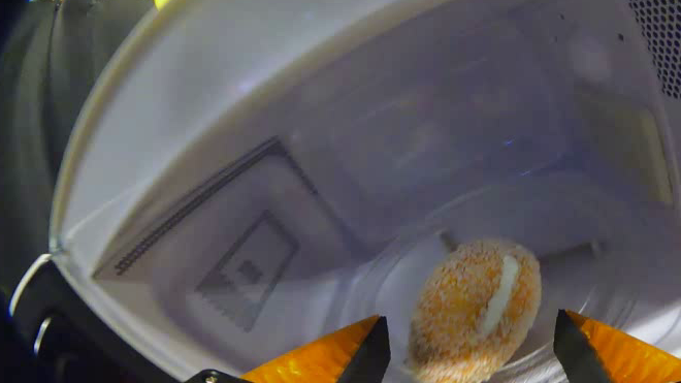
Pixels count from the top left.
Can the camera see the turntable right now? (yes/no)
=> yes
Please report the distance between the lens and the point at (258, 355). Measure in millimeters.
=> 191
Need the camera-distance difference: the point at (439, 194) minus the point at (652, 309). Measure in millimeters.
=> 211
